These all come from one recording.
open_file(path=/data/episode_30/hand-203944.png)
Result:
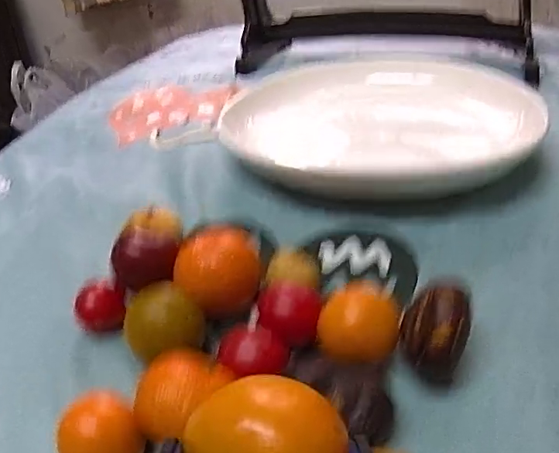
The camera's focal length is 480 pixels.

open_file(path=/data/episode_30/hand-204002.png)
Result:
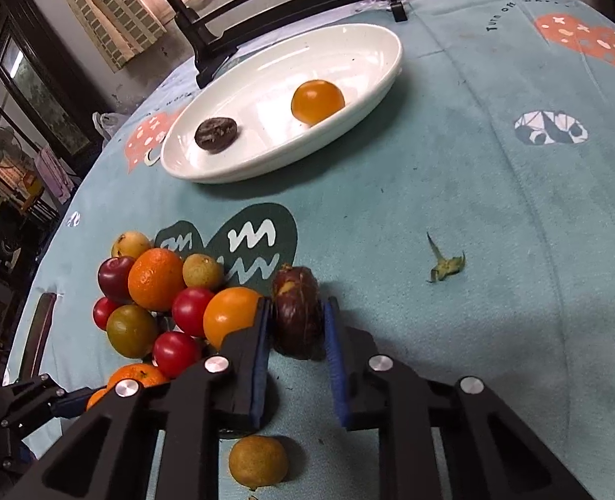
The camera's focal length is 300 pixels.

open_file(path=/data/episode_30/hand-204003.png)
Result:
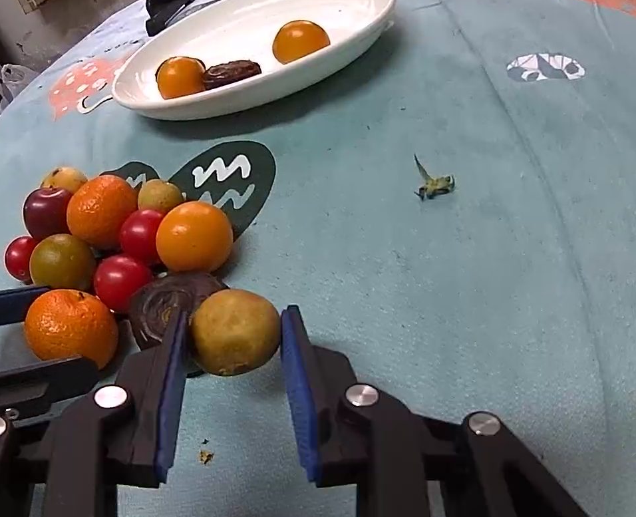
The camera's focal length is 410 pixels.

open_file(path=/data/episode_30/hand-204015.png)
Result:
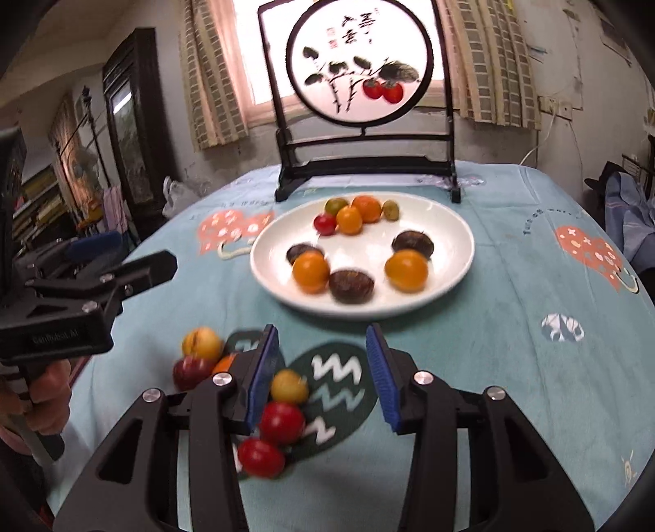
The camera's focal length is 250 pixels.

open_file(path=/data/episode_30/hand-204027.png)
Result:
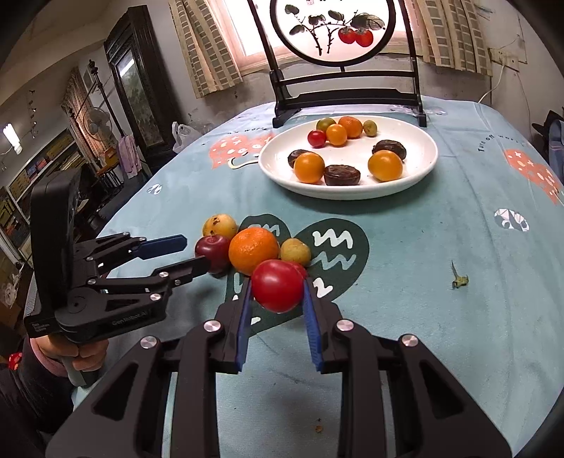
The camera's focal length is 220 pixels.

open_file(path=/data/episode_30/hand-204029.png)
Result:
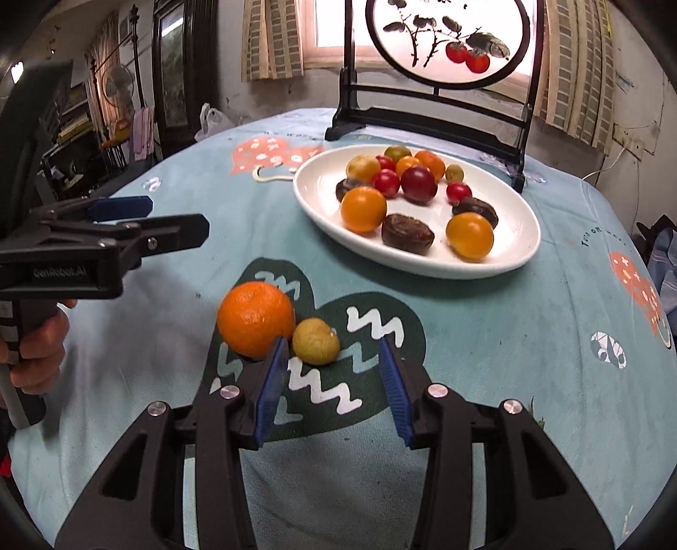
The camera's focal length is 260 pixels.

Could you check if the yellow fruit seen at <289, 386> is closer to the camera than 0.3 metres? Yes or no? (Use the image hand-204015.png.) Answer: yes
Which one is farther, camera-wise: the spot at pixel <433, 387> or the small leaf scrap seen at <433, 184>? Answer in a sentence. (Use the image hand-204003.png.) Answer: Of the spot at pixel <433, 387> and the small leaf scrap seen at <433, 184>, the one with the larger depth is the small leaf scrap seen at <433, 184>.
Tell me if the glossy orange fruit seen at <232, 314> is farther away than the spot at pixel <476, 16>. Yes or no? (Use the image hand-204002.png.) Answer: no
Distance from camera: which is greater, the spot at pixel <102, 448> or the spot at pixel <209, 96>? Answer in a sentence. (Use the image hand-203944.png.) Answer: As for the spot at pixel <102, 448> and the spot at pixel <209, 96>, the farther away is the spot at pixel <209, 96>.
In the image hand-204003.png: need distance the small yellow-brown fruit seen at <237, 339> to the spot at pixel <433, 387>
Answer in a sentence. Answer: The real-world distance between the small yellow-brown fruit seen at <237, 339> and the spot at pixel <433, 387> is approximately 0.068 metres.
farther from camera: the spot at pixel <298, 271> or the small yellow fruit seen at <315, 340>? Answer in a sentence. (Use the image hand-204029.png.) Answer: Of the spot at pixel <298, 271> and the small yellow fruit seen at <315, 340>, the camera is farther from the spot at pixel <298, 271>.
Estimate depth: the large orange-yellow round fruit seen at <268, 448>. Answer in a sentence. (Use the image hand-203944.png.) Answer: Measured from the camera, the large orange-yellow round fruit seen at <268, 448> is 0.093 metres away.
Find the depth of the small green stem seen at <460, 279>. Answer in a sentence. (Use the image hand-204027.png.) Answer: The image puts the small green stem seen at <460, 279> at a depth of 0.127 metres.
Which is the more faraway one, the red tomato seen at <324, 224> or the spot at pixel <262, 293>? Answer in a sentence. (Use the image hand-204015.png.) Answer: Out of the red tomato seen at <324, 224> and the spot at pixel <262, 293>, the one further from the camera is the red tomato seen at <324, 224>.
